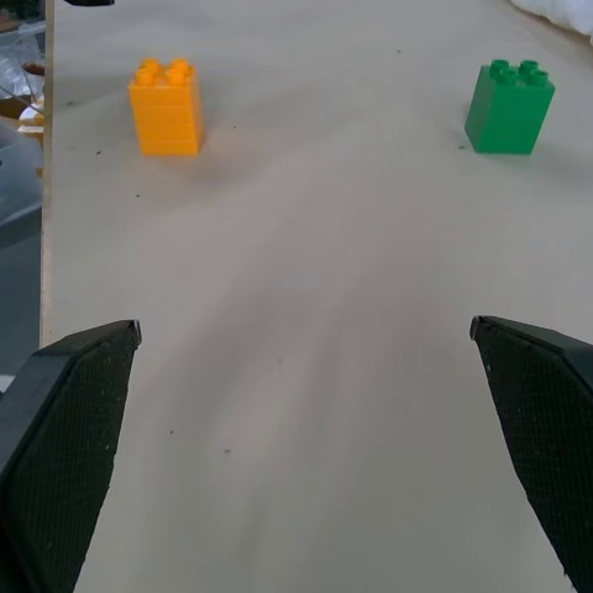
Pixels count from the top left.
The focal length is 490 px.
Question: From where this photo was taken, how far away is the orange cube at pixel (167, 109) (cm)?
Answer: 25.0 cm.

Question: i wonder if the green cube at pixel (508, 106) is wider than 9.6 cm
True or false?
Answer: False.

